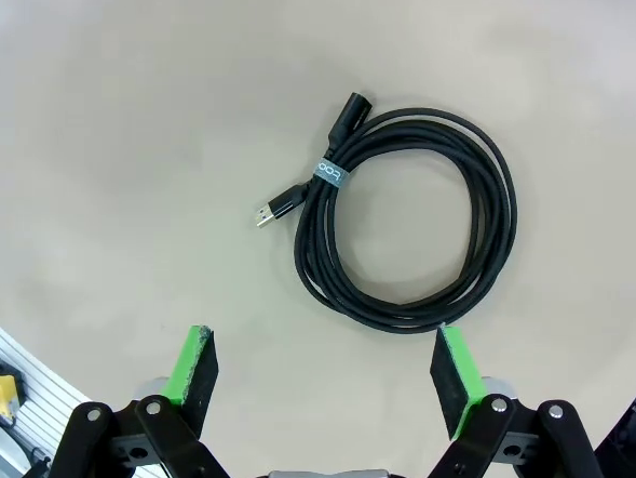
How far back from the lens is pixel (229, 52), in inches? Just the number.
9.2
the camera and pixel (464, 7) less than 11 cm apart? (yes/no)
No
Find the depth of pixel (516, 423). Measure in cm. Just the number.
8.9
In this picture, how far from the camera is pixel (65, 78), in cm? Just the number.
24.7
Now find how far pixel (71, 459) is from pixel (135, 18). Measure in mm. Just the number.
281
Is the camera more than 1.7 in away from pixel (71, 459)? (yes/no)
Yes
